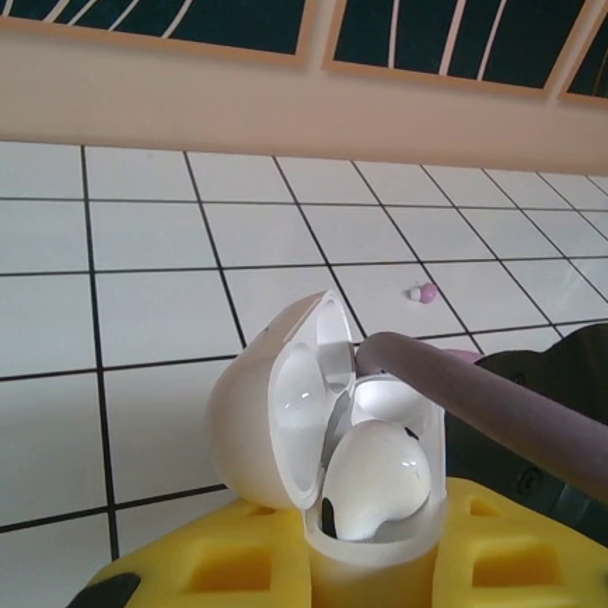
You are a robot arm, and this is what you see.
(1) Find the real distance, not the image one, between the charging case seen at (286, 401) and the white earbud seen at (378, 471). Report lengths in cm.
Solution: 1.7
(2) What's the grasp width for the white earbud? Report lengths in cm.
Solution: 1.5
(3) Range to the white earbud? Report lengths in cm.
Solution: 7.6
